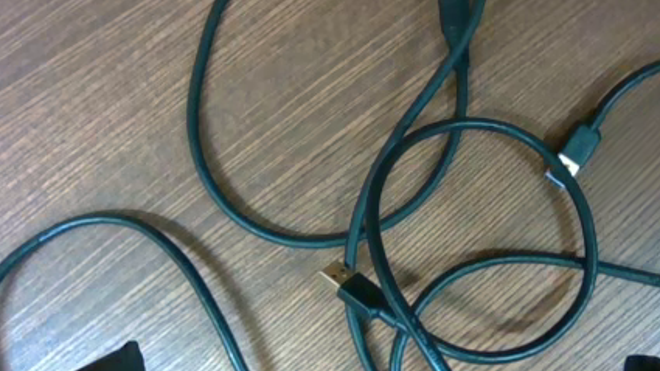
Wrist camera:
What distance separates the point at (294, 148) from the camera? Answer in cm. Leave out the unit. 25.5
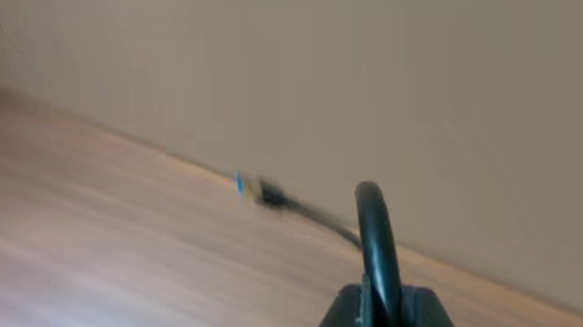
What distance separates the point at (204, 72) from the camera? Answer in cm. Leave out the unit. 64.6
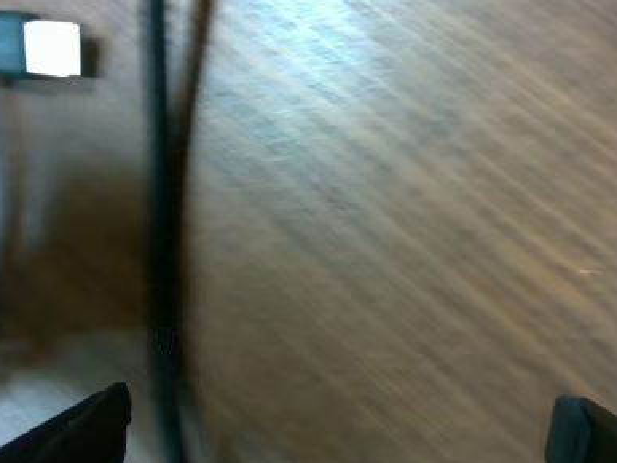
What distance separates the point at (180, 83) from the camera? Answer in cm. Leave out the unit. 11.9
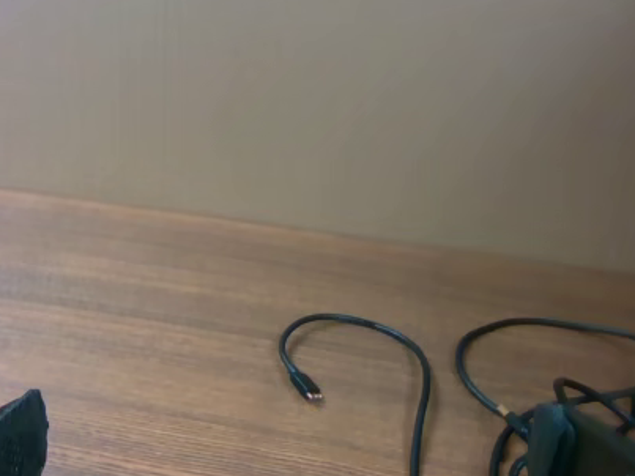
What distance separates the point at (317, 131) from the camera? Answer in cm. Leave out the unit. 59.3
